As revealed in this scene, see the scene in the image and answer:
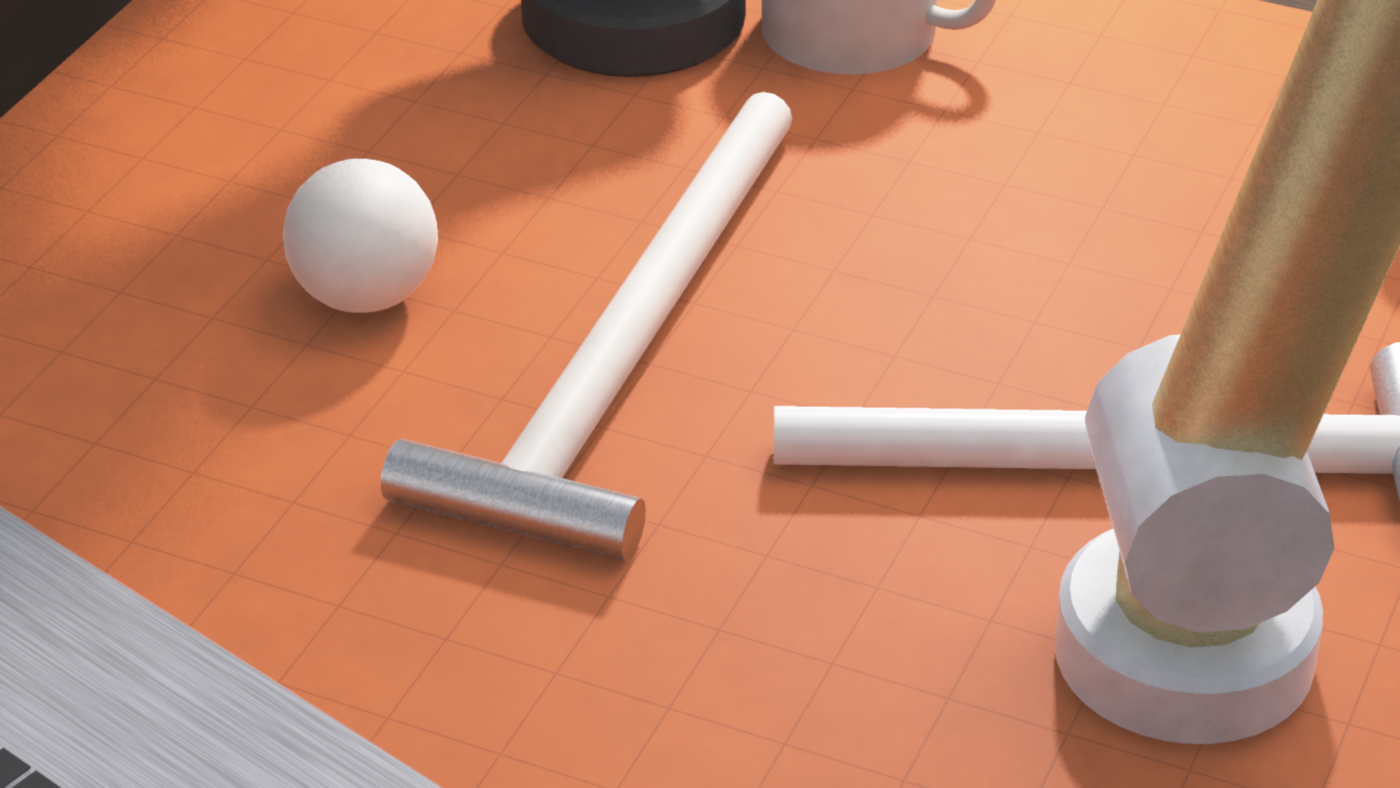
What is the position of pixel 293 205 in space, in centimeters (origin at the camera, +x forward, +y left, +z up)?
(140.6, 18.4, 8.5)

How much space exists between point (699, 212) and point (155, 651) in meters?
0.358

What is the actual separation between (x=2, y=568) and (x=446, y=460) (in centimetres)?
18.8

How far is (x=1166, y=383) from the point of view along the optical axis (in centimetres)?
116.5

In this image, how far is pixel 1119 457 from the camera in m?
1.178

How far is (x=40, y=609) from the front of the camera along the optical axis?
125.9 centimetres

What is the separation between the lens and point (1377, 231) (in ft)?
3.572

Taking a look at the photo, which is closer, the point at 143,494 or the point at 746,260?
the point at 143,494

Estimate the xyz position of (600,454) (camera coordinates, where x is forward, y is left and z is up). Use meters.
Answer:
(1.354, 0.043, -0.026)

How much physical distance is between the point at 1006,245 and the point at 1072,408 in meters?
0.125

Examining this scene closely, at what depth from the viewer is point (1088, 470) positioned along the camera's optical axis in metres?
1.344

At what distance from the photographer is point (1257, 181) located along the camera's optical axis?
1101 mm

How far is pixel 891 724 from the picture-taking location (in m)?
1.223

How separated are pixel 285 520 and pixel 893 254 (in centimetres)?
32.9

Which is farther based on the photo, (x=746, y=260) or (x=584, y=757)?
(x=746, y=260)

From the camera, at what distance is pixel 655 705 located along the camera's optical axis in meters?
1.231

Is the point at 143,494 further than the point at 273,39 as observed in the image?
No
